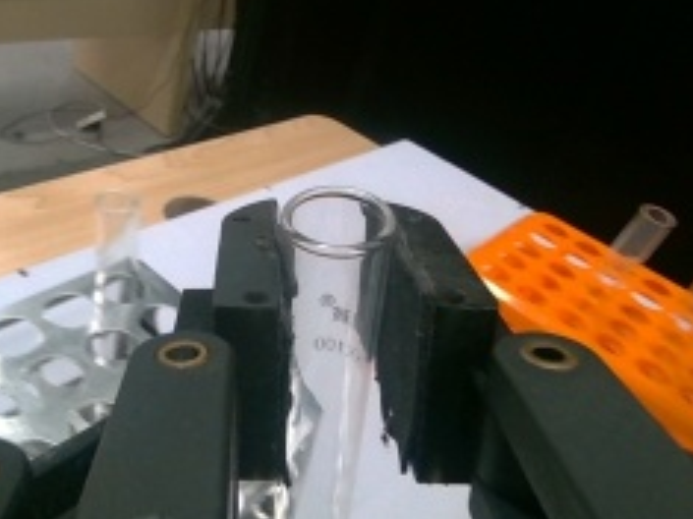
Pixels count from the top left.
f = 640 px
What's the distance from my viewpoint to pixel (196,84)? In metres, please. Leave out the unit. 1.869
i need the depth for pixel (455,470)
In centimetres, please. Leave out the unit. 8.9
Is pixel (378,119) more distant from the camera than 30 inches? yes
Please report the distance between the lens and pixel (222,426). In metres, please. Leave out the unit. 0.061
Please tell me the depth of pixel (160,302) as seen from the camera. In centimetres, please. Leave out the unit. 23.7
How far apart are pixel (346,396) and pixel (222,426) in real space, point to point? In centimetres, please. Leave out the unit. 4.4
